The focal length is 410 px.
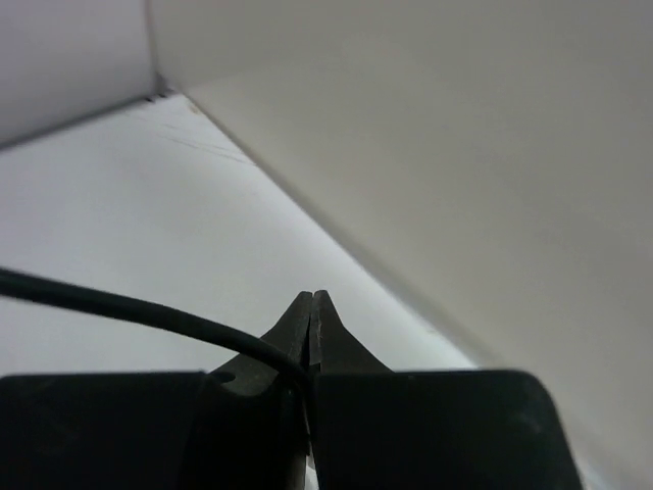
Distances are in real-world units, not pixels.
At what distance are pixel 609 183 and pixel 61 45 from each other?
0.863 m

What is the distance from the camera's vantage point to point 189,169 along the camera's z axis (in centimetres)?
71.5

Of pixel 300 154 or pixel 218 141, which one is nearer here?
pixel 300 154

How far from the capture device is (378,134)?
523 millimetres

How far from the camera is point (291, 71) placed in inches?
22.62

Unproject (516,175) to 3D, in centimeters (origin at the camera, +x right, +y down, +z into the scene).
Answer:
(19.7, -7.6, 42.0)

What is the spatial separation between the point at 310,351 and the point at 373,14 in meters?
0.449

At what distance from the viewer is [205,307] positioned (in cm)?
57.4

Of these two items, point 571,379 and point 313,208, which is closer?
point 571,379

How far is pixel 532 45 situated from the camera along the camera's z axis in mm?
348

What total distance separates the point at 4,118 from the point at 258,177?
468 millimetres

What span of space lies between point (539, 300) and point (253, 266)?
1.309 ft

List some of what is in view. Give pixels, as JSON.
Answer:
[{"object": "thin black cable", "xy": [122, 309]}]

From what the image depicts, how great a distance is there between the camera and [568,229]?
410mm

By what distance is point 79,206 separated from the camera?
0.629 meters

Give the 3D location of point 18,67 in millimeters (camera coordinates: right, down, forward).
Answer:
(-530, -308, 683)

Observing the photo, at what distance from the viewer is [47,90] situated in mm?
741

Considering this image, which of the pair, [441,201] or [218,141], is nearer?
[441,201]
